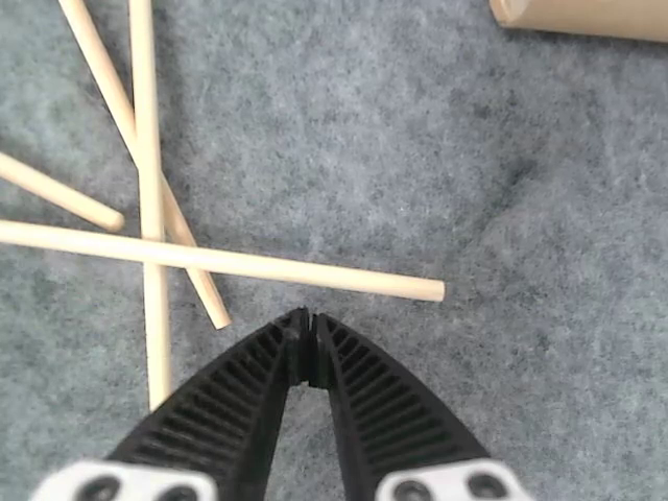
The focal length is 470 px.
- the point at (486, 435) distance to camera: 152 millimetres
- farthest of the point at (89, 342) and the point at (563, 314): The point at (563, 314)
- the point at (618, 140) vs the point at (251, 144) closest: The point at (251, 144)
- distance camera to the point at (160, 336): 120 millimetres
